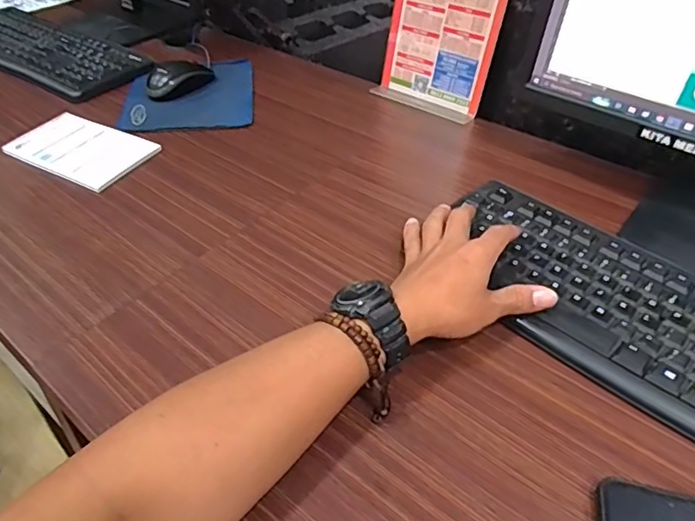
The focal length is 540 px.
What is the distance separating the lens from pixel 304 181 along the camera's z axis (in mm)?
601

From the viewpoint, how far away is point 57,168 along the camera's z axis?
2.000ft

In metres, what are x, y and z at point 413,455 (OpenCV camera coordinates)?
(0.043, 0.132, 0.374)

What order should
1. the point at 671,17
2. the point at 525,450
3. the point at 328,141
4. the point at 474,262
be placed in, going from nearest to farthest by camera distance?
the point at 525,450 < the point at 474,262 < the point at 671,17 < the point at 328,141

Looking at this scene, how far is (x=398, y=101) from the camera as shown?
2.576 ft

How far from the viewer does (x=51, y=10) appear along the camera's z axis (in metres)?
1.099

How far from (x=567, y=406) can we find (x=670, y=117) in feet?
0.972

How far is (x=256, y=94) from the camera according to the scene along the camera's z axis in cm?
75.3

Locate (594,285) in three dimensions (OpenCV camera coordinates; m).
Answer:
(0.203, 0.021, 0.478)

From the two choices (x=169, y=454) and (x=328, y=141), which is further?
(x=328, y=141)

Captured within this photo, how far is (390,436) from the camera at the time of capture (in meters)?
0.383

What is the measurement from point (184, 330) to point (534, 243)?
323mm

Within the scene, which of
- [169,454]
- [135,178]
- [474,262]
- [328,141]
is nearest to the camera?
[169,454]

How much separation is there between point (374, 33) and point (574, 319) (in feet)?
1.727

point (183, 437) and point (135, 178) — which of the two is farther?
point (135, 178)

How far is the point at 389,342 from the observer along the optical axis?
376 millimetres

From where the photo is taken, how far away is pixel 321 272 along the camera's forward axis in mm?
513

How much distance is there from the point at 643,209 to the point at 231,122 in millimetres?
481

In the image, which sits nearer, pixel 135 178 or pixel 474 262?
pixel 474 262

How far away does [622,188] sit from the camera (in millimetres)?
627

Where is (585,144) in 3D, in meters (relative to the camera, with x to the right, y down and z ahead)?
(0.288, -0.142, 0.701)

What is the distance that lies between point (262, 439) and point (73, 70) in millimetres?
715

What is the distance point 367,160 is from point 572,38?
0.244 metres
